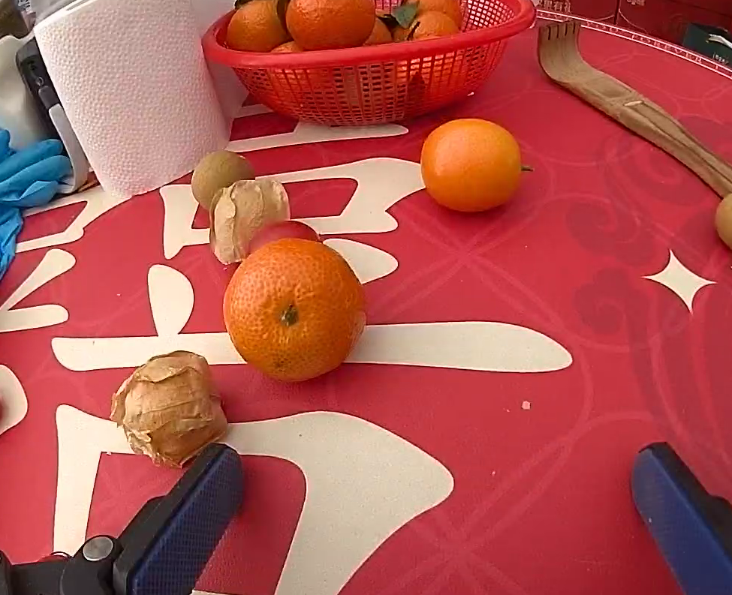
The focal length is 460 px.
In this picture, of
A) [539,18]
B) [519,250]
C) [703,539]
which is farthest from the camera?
[539,18]

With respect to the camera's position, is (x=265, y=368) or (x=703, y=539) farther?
(x=265, y=368)

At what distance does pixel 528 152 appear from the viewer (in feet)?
0.613

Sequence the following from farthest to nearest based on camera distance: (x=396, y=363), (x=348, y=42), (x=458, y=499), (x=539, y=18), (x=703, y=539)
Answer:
(x=539, y=18) > (x=348, y=42) > (x=396, y=363) > (x=458, y=499) > (x=703, y=539)

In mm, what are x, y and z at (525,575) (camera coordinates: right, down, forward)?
(35, 66, 90)

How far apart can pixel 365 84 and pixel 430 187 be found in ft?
0.193

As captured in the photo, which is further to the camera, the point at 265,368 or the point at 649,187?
the point at 649,187

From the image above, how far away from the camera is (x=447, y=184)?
15.0cm

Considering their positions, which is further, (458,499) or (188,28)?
(188,28)

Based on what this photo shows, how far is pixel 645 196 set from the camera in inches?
6.44

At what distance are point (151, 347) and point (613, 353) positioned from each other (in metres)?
0.150

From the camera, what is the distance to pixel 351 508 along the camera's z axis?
0.350 ft

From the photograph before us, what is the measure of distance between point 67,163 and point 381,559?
0.259 m

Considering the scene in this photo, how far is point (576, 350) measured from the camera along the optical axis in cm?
12.5

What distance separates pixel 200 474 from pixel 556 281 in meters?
0.120

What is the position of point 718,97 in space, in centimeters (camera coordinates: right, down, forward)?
(23.2, -14.3, 22.3)

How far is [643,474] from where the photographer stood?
3.56 inches

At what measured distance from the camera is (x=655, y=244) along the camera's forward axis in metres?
0.147

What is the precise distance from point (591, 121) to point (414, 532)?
20.7cm

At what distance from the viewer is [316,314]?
0.363 ft

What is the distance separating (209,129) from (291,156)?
0.150ft

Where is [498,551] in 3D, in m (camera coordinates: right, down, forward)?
(0.030, 0.061, 0.094)

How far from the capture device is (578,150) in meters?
0.186
